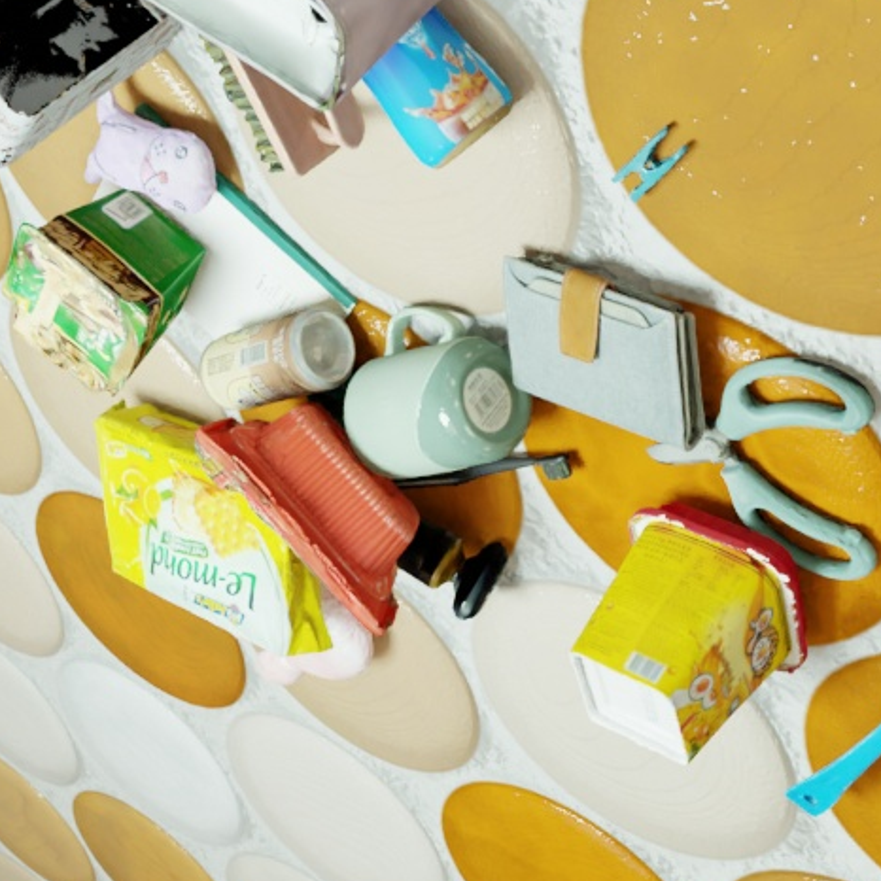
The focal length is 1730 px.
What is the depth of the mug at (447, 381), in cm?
114.0
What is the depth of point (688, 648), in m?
1.014
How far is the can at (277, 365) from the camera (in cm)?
123.1
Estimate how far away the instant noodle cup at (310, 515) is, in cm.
120.0
